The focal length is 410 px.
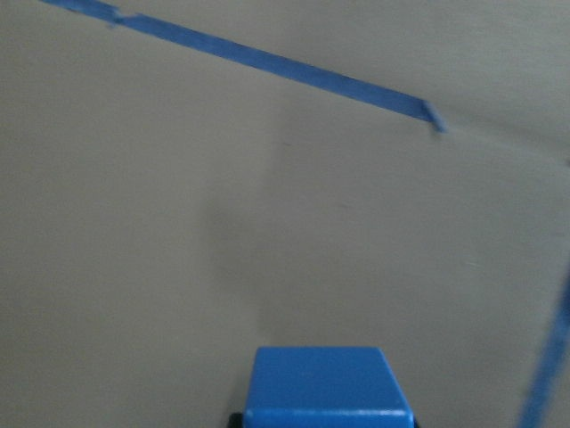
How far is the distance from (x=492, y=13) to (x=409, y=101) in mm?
58

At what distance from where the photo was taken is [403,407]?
0.402 ft

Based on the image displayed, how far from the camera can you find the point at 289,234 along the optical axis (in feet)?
0.71

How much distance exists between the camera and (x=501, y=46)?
0.20 meters

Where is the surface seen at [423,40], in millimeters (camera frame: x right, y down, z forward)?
(69, -87, 207)

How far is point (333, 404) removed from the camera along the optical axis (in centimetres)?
12.3

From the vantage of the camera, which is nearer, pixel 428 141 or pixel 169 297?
pixel 428 141

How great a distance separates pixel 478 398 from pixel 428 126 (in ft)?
0.44

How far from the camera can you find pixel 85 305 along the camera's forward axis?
0.24 meters

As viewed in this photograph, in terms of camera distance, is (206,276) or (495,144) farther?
(206,276)

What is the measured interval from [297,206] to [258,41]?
0.09 metres

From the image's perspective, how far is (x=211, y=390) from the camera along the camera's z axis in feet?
0.72

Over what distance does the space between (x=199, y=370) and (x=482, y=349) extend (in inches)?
5.68

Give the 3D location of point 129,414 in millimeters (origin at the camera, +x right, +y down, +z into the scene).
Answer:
(-87, 112, 228)

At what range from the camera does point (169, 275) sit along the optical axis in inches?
8.94

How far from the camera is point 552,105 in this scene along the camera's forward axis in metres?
0.20

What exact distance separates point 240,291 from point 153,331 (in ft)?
0.18

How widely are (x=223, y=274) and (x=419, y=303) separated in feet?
0.33

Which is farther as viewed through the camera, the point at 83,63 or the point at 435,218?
the point at 83,63

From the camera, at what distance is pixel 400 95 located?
208 mm

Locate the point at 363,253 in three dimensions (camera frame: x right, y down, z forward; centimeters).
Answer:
(3.9, 2.1, 20.8)
